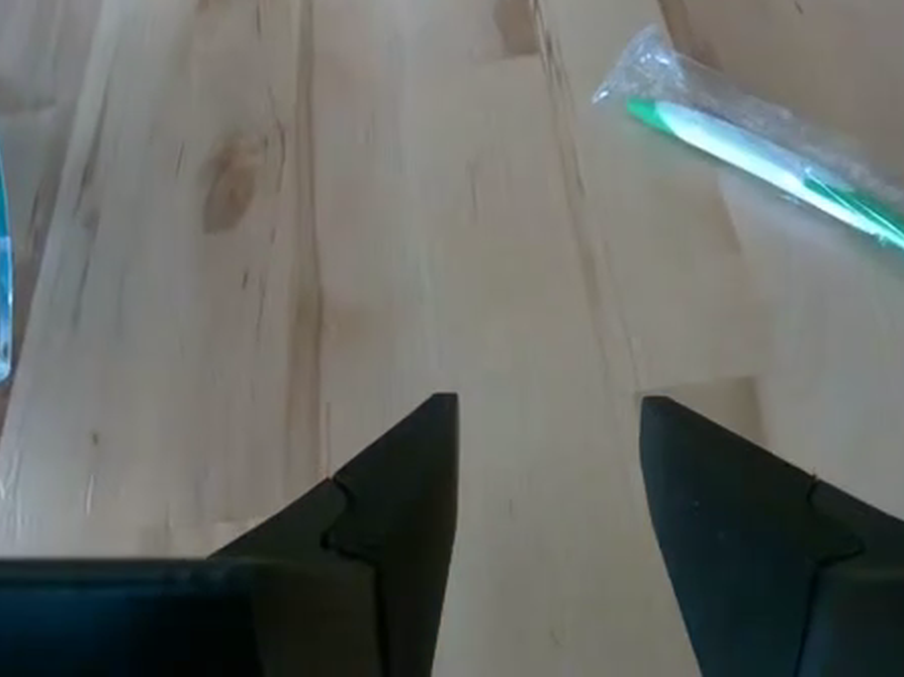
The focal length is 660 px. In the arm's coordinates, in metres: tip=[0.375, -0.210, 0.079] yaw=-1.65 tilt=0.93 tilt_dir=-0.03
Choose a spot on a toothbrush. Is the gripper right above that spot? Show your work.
Toothbrush: at (735, 144)
Going straight down, the gripper lands at: (544, 529)
Offset right in the picture ≈ 0.060 m
Offset up in the picture ≈ 0.101 m
Picture right, in the arm's axes = (cos(yaw), sin(yaw)) = (cos(-1.65), sin(-1.65)) = (-0.079, -0.997)
Picture up, in the arm's axes = (-sin(yaw), cos(yaw)) = (0.997, -0.079)
Move = offset right · picture right + offset up · picture up = 0.060 · (-0.079, -0.997) + 0.101 · (0.997, -0.079) = (0.096, -0.068) m
New position = tip + move = (0.375, -0.210) + (0.096, -0.068) = (0.471, -0.278) m
Length of the move = √(0.096² + (-0.068)²) = 0.118 m
Lined up (within 0.02 m)? 0.118 ≥ 0.02, so no
